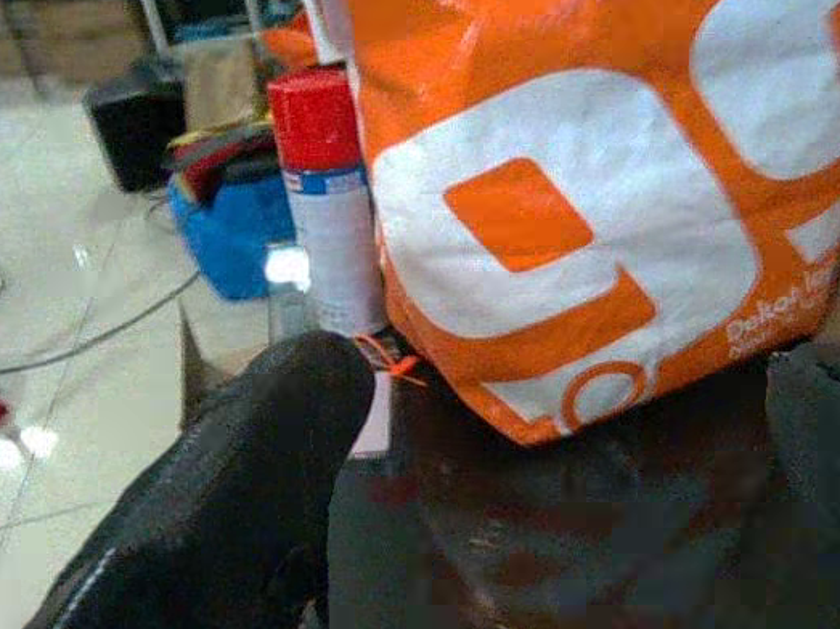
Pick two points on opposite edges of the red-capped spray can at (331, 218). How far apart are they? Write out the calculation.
Actual size ≈ 17.9 cm
Edge pixels: (305, 72), (353, 334)
Size in pixels = √((353 − 305)² + (334 − 72)²) = 266 px
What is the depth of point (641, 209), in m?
0.33
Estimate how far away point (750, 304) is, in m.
0.39
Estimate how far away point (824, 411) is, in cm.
8.5
